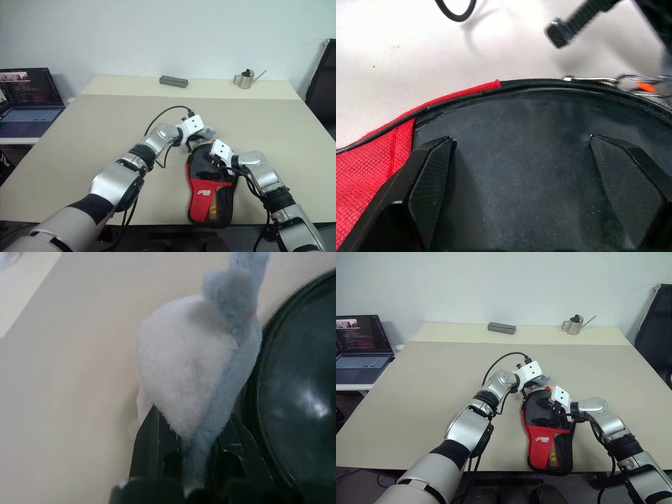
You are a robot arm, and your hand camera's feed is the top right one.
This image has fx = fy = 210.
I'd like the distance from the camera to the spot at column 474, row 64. 14.3cm.
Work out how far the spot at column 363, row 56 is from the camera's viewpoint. 13.9cm.
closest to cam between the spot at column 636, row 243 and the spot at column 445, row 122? The spot at column 636, row 243.
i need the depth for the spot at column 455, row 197 9.3cm.
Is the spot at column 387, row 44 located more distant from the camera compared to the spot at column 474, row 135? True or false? True.
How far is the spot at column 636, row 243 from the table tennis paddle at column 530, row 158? 5.0cm.
